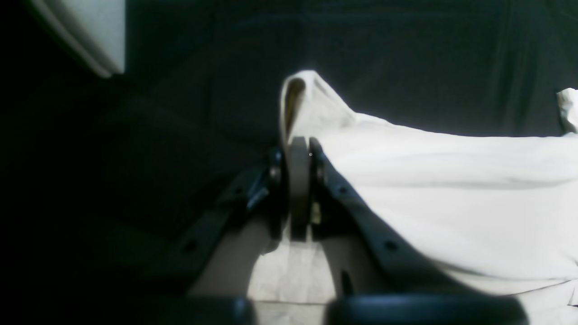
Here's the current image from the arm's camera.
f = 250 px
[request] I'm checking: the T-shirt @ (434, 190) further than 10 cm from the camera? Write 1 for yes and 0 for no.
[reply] 1
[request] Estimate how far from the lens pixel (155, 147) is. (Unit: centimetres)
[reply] 22.7
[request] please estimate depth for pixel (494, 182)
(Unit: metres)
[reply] 0.240
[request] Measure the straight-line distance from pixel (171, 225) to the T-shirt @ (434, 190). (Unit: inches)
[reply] 9.5
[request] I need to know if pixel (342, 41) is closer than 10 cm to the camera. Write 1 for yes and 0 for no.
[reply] 0
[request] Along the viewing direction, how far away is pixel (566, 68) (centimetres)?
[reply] 33.5
